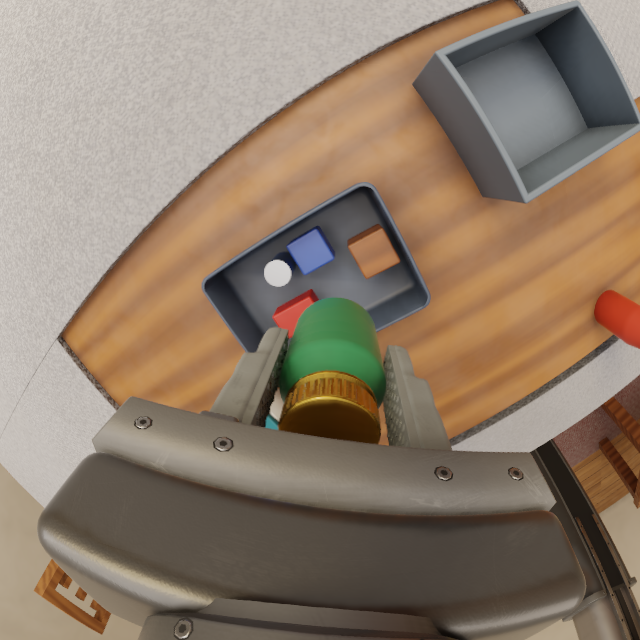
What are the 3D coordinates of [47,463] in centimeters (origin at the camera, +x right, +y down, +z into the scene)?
(-57.4, 30.2, 47.6)

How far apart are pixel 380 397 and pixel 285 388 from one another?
41 mm

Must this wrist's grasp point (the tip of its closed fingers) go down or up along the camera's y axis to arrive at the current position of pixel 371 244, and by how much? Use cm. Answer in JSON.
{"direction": "up", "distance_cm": 7.6}

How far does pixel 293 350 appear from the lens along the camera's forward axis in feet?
0.456

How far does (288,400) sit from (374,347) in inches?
1.95

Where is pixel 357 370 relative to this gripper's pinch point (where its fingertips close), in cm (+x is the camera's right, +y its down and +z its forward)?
(0.7, 0.3, -3.5)

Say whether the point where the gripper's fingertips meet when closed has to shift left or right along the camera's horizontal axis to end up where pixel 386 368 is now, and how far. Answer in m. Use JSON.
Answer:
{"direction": "right", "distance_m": 0.024}

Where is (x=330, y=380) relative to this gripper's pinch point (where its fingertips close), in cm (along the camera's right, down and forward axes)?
(-0.4, 0.4, -4.9)

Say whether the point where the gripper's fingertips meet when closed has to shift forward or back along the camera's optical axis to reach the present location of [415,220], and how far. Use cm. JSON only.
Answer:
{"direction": "forward", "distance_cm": 11.0}

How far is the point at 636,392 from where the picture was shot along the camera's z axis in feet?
3.736

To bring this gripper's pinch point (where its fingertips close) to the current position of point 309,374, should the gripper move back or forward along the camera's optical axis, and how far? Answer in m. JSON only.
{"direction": "back", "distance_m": 0.041}

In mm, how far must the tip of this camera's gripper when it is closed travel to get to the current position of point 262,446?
97

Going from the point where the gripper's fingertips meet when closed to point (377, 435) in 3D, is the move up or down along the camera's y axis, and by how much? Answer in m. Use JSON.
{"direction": "down", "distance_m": 0.024}

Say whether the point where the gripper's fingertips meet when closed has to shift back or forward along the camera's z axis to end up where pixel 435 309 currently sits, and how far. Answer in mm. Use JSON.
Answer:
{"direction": "forward", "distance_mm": 142}

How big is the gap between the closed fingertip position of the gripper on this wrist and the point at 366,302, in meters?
0.149

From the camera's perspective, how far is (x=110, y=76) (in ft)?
0.705

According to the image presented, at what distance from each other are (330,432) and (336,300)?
0.278 feet

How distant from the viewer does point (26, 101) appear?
21.6cm

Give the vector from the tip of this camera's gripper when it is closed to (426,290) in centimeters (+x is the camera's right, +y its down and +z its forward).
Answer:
(7.5, -4.0, 8.4)

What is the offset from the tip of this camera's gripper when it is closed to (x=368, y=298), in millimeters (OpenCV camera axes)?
(37, -37, 139)
